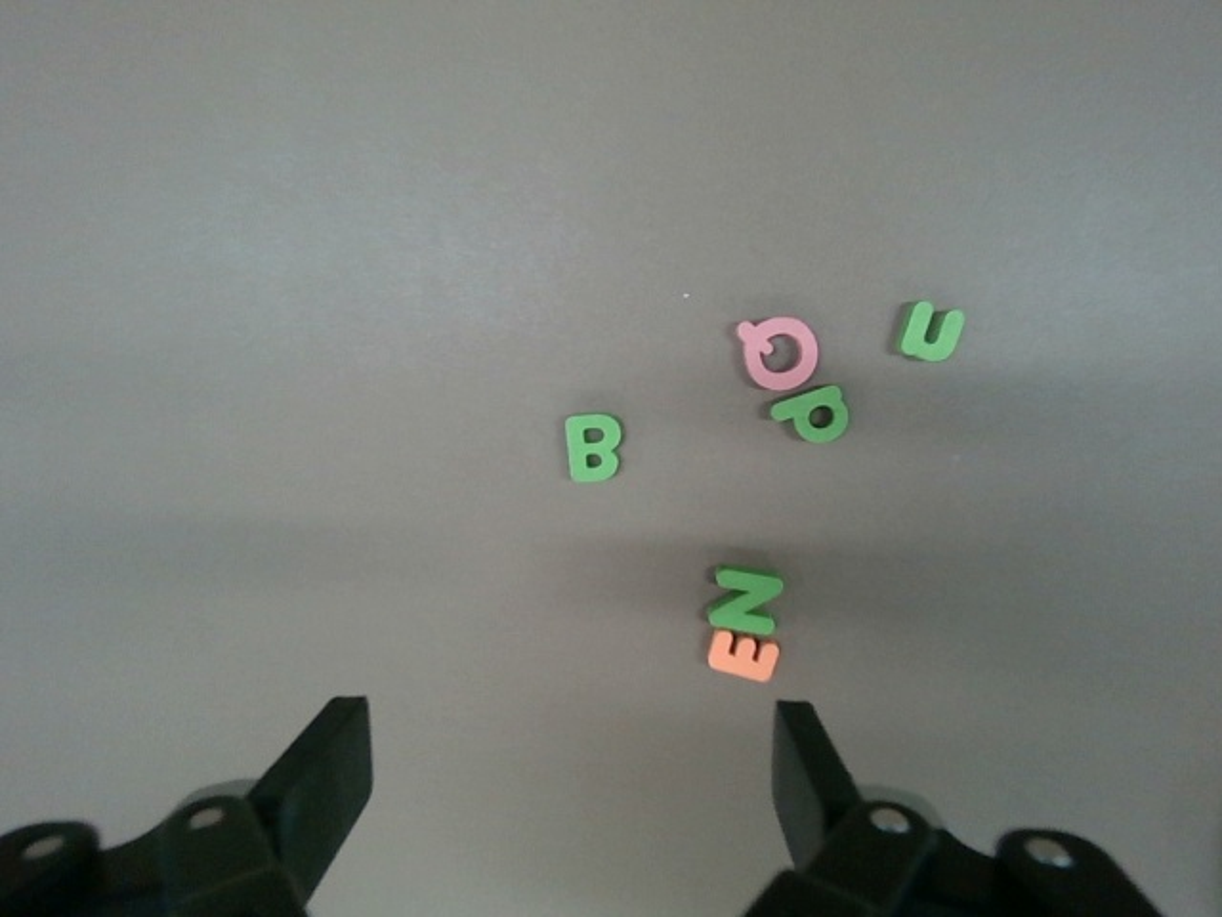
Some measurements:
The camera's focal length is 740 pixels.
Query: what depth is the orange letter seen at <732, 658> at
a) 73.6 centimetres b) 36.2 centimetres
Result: b
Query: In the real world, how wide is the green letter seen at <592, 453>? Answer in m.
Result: 0.022 metres
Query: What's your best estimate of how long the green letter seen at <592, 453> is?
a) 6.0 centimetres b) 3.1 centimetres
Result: b
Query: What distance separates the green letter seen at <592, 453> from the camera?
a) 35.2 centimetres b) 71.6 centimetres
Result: a
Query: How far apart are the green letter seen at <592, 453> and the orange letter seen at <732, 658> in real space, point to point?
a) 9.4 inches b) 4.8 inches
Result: b
